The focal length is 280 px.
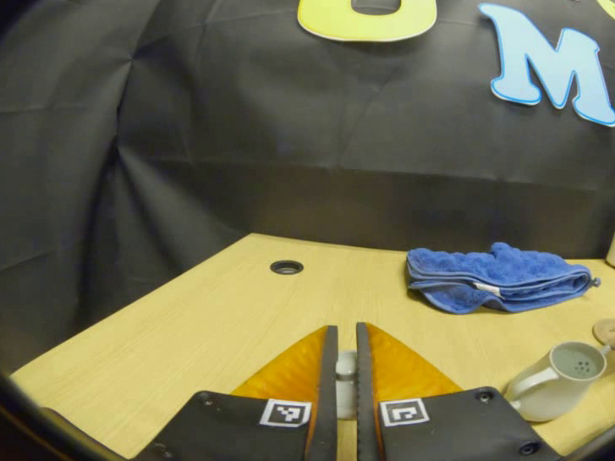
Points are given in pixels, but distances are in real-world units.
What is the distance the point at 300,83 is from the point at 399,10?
0.30 meters

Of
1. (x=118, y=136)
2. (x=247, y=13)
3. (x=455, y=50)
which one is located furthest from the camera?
(x=118, y=136)

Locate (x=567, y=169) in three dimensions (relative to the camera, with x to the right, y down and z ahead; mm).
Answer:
(558, -139, 369)

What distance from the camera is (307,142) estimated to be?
0.52 meters

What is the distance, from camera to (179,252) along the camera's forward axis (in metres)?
0.65

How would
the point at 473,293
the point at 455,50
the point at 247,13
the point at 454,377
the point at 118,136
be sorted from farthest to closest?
the point at 118,136
the point at 247,13
the point at 455,50
the point at 473,293
the point at 454,377

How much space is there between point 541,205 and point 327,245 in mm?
492

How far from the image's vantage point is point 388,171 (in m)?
0.49

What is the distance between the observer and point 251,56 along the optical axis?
47.3cm

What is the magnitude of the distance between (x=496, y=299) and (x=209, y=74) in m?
0.74

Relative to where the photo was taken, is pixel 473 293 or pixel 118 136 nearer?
pixel 473 293

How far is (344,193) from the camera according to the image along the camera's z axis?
21.06 inches

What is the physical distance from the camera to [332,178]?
0.53 metres

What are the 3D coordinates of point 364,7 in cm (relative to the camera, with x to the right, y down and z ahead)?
(10.1, -55.3, 38.8)

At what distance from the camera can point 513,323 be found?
0.895 ft

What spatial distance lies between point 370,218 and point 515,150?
0.35 m

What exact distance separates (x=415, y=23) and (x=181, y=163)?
64.2 cm

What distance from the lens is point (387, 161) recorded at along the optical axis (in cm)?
48.7

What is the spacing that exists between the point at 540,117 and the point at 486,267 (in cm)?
38.9

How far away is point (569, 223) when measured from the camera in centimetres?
40.2

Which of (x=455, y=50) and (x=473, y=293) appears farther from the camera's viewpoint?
(x=455, y=50)

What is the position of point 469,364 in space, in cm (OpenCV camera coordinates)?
(16.2, 16.8, 21.6)
